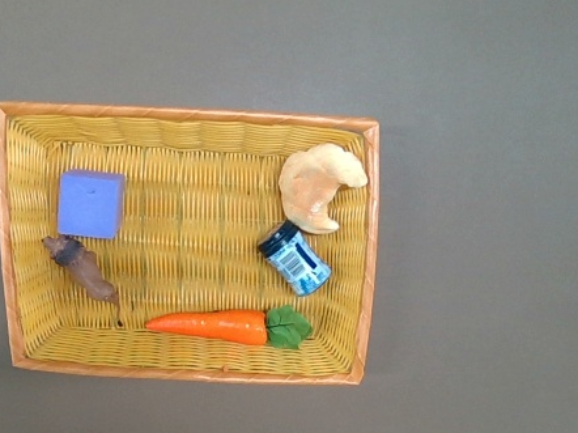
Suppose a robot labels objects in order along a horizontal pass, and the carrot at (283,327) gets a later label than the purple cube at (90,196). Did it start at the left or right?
Left

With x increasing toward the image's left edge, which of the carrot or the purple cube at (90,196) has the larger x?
The purple cube

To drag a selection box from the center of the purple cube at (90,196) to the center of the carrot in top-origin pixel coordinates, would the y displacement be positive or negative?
Positive

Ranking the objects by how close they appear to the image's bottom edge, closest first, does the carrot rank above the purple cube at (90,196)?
Yes

